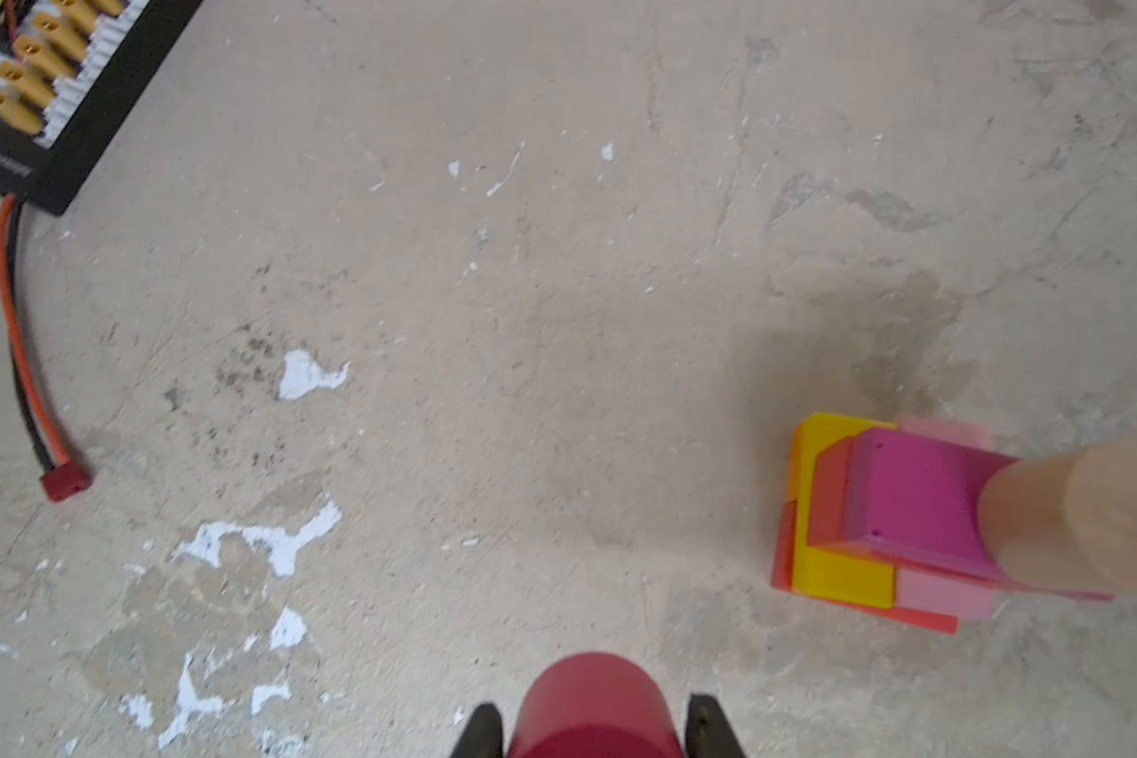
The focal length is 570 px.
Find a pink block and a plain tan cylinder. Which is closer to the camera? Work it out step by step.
Pink block: at (939, 593), depth ≈ 18.0 cm
Plain tan cylinder: at (1095, 520), depth ≈ 11.4 cm
Depths: 11.4 < 18.0
Closer to the camera: plain tan cylinder
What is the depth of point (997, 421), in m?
0.221
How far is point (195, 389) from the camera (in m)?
0.248
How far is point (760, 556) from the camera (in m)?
0.216
